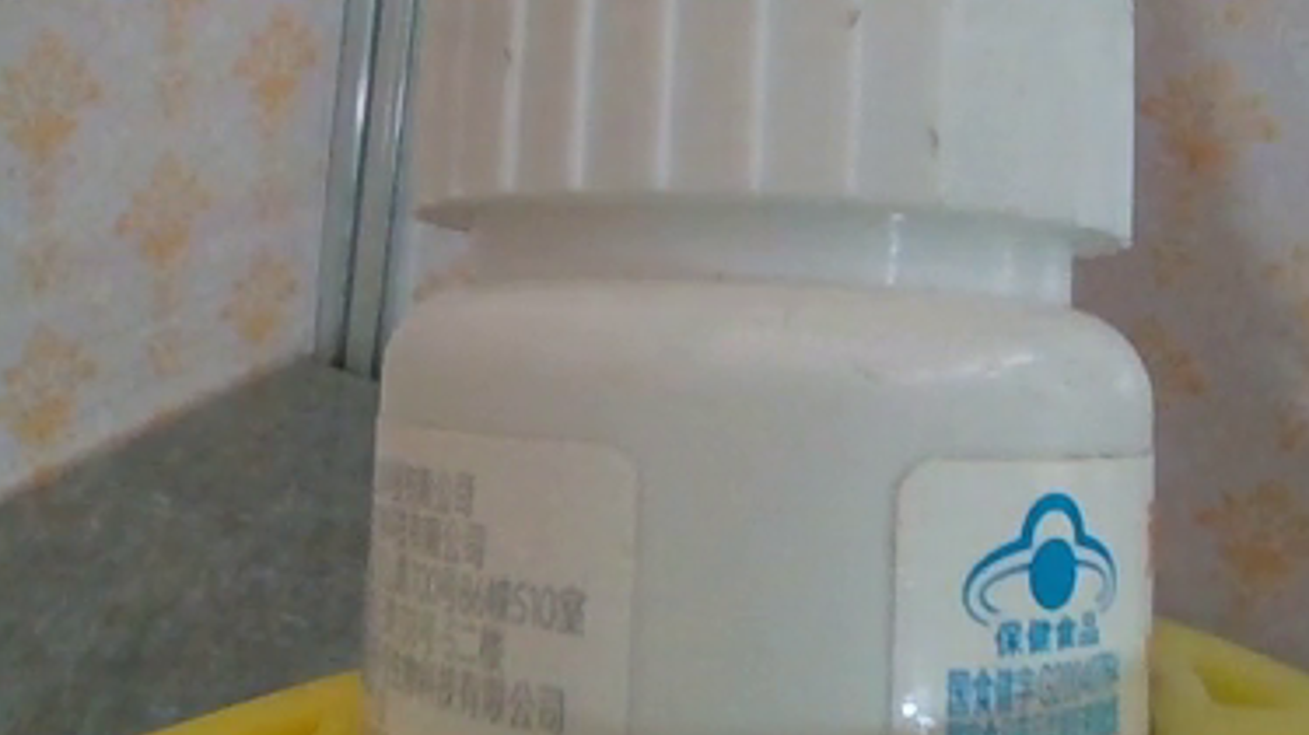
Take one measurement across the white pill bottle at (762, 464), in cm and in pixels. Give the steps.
Actual size ≈ 4.2 cm
Edges: (377, 452), (1154, 477)
Apparent size = √((1154 − 377)² + (477 − 452)²) = 777 px
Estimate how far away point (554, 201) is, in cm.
7.0
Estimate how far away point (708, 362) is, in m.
0.064
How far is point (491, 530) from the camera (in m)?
0.067
